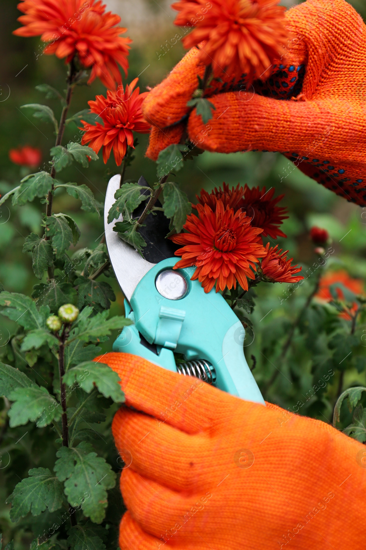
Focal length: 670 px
1. Tell me how far into the scene the dark brown stem at pixel [61, 132] sits, measured from the camera. No need to be exact. Spell it out.
fourteen inches
2. Could you estimate how far the green leaf at pixel [85, 479] is from the camera? No need to be exact. Spell it out.
thirteen inches
3. Length of the straight line joining the dark brown stem at pixel [61, 132] and the red chrysanthemum flower at pixel [219, 247]? No need to be exact. Spell it out.
four inches
4. Give me the depth of the curved metal blade at pixel [122, 249]. No need to be exact. Spell it out.
fourteen inches
5. How far do you reckon the curved metal blade at pixel [122, 249] is from the green leaf at pixel [85, 479]? No need to be exact. Spell it out.
five inches
6. Estimate how far from the lens the metal coil spring at pixel [198, 370] is. No need to be exact. Spell it out.
fourteen inches
7. Let me know the depth of the red chrysanthemum flower at pixel [219, 247]. No need to be exact. Spell it out.
fourteen inches
